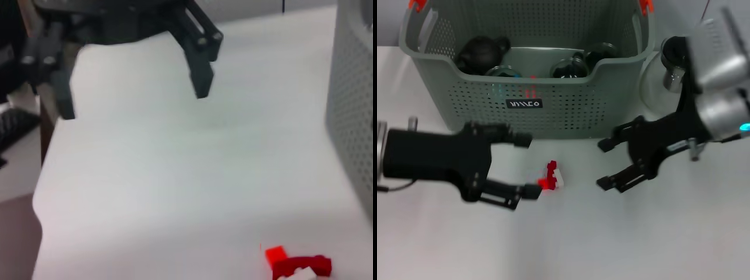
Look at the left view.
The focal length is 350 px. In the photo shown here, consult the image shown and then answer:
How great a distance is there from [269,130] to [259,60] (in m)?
0.185

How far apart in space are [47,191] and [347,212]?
1.105 feet

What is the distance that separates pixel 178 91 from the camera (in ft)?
1.832

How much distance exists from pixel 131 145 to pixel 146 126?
4.0cm

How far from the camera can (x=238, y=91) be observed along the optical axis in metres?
0.536

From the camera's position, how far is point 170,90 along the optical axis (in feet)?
1.852

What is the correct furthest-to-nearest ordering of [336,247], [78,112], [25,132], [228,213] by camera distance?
[25,132] → [78,112] → [228,213] → [336,247]

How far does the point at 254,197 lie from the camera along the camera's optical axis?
38.2 cm

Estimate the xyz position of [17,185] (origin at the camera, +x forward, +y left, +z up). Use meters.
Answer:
(0.760, 0.368, -0.092)

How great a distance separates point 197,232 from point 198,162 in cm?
10.2

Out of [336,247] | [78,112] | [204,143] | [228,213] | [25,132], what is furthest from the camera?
[25,132]

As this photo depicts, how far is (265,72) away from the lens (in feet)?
1.854

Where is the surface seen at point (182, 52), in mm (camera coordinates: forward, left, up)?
(655, 13, 166)

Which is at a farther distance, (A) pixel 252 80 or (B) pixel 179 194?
(A) pixel 252 80

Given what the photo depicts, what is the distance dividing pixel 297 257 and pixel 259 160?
137 mm

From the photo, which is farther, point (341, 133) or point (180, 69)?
point (180, 69)

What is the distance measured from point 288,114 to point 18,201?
0.564 metres

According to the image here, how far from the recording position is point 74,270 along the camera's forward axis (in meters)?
0.345

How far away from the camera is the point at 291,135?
44.6 centimetres

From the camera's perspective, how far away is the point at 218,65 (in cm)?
60.3

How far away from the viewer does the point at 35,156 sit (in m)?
0.827

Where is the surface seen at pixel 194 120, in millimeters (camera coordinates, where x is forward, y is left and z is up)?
(497, -6, 30)

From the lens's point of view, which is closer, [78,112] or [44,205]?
[44,205]
